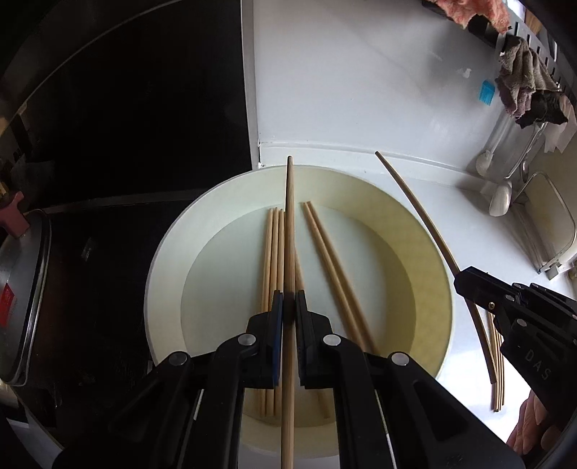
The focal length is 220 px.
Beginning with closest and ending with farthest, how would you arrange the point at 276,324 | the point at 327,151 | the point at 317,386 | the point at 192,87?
the point at 317,386 → the point at 276,324 → the point at 192,87 → the point at 327,151

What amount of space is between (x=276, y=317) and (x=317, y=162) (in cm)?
33.0

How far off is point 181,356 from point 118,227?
338mm

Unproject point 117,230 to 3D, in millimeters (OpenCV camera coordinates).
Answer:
(-283, -18, 288)

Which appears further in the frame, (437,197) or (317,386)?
(437,197)

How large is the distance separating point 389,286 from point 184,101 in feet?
1.06

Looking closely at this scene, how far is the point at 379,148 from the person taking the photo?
0.35m

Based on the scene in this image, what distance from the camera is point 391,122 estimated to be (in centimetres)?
30.6

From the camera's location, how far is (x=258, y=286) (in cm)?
22.9

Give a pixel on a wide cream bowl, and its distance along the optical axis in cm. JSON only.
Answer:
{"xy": [162, 271], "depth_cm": 18.7}

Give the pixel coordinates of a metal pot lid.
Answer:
(21, 288)

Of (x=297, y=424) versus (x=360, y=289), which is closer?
(x=297, y=424)

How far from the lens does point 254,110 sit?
28.2 cm

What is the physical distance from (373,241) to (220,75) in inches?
10.53

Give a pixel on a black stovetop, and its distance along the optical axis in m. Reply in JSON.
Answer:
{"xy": [102, 288], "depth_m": 0.225}

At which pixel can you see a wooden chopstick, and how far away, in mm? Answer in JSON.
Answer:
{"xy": [289, 216], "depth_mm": 162}

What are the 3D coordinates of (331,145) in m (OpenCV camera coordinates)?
(0.075, -0.165, 0.354)

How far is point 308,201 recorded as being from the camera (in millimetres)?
288

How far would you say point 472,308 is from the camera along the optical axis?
11.3 cm

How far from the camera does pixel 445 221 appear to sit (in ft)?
1.07

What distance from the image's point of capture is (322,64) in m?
0.23
